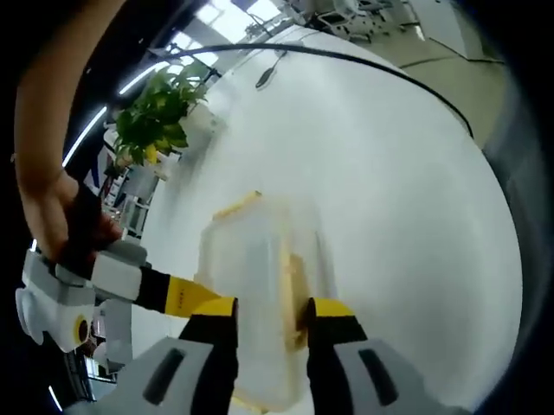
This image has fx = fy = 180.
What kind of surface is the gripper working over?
A white tabletop
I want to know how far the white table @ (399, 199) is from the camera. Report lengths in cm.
The white table @ (399, 199) sits 14.1 centimetres from the camera.
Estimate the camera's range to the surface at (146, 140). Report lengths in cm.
Along the camera's viewing axis, the surface at (146, 140) is 38.9 centimetres out.
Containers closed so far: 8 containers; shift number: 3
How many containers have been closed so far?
8 containers
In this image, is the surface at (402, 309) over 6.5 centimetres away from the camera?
Yes.
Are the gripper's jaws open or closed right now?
Partly open
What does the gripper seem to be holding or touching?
It seems to be at the yellowish edge piece of a translucent, box-like object.
